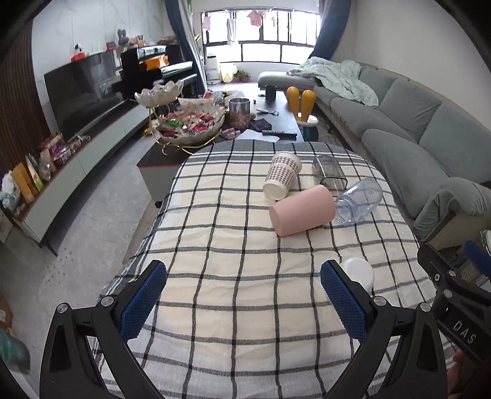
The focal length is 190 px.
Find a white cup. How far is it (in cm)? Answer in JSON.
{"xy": [285, 166], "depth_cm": 38.7}
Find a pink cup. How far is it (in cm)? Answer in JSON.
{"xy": [311, 208], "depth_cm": 30.8}
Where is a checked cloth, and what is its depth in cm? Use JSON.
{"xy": [244, 320], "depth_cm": 24.2}
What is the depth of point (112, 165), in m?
1.477
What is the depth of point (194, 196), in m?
0.417
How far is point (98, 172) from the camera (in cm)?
139.7
